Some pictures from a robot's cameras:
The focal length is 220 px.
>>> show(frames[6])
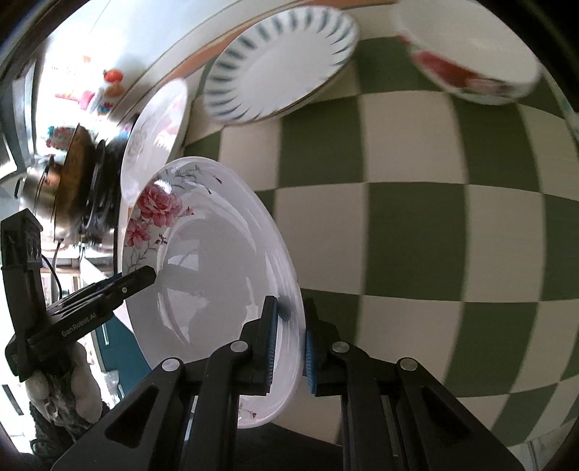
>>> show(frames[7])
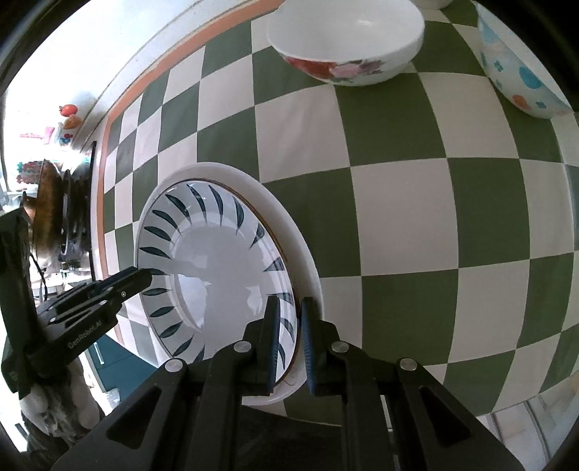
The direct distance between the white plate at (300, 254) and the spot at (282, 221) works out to 21 millimeters.
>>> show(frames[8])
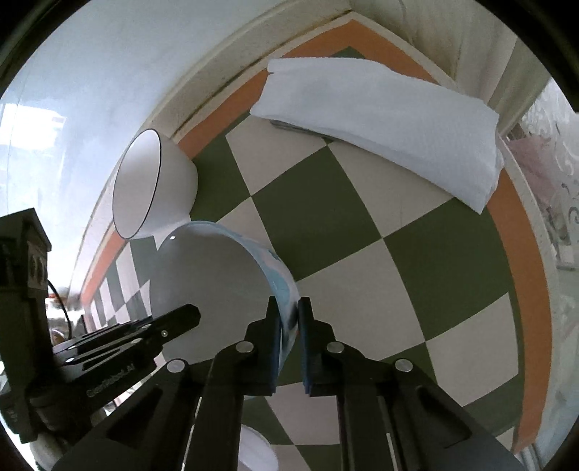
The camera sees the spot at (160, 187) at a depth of 157 millimeters.
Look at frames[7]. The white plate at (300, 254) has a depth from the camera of 121 millimeters.
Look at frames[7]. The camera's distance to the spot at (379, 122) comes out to 141 millimeters.
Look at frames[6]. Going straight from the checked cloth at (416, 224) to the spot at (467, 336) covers 90 millimeters.
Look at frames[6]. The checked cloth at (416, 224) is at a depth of 132 millimeters.
